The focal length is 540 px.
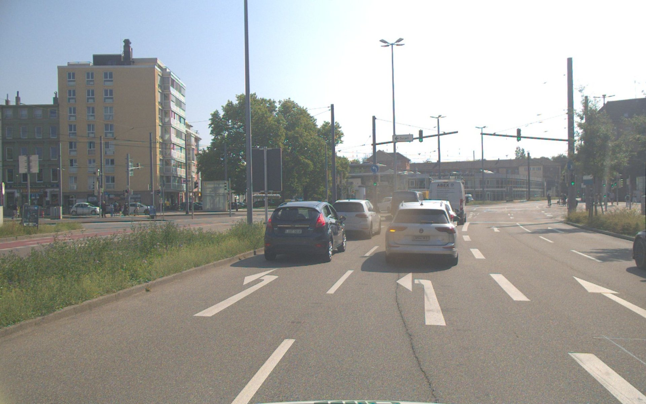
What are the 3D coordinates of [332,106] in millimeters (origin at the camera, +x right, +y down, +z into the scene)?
(293, -5612, 34650)

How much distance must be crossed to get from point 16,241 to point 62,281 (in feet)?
52.9

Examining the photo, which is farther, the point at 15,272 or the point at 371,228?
the point at 371,228

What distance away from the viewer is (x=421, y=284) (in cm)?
991

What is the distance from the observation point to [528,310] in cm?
756

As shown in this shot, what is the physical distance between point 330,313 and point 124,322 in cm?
260

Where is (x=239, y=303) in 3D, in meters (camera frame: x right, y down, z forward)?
(-1.31, 1.47, 8.00)

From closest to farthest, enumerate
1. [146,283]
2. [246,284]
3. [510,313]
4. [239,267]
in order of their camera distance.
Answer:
1. [510,313]
2. [146,283]
3. [246,284]
4. [239,267]

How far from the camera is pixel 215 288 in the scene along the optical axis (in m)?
9.39

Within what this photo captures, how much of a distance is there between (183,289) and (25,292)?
2999 mm

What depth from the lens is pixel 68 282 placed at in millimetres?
7509

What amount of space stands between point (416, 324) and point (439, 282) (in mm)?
3467

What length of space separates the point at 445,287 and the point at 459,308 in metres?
1.66

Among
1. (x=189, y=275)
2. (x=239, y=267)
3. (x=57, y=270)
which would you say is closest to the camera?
(x=57, y=270)

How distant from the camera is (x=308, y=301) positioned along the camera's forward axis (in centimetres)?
821

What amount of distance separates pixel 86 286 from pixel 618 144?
94.8 feet

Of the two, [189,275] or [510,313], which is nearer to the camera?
[510,313]

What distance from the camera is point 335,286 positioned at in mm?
9554

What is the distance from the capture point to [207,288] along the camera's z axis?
30.8 feet

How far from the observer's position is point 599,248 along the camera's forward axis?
1725cm

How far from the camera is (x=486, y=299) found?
8468 mm

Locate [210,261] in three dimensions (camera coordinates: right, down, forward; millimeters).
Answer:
(-2643, 1340, 12196)

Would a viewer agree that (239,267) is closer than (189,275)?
No
